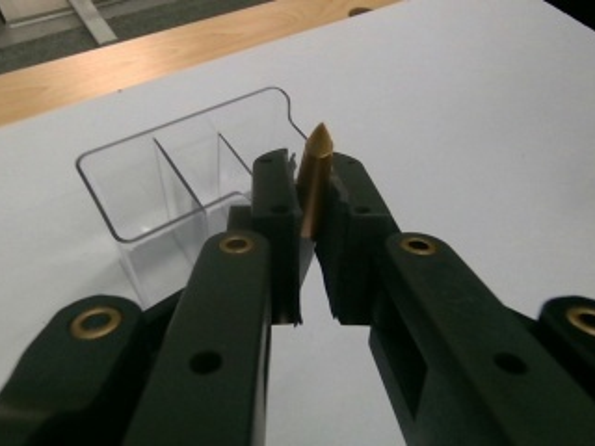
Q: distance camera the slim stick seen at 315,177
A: Somewhere near 102 millimeters.
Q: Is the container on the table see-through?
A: Yes, the container is clear.
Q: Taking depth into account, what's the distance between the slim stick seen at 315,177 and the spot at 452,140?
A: About 340 millimeters, straight-line.
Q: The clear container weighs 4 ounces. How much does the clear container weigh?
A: 4 ounces
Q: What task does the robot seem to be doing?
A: Picking up or placing a pointed stick
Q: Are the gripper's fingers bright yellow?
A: No, the gripper's fingers are dark.
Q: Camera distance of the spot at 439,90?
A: 442 millimeters, roughly.
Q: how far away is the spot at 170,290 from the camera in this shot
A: Close to 272 millimeters.
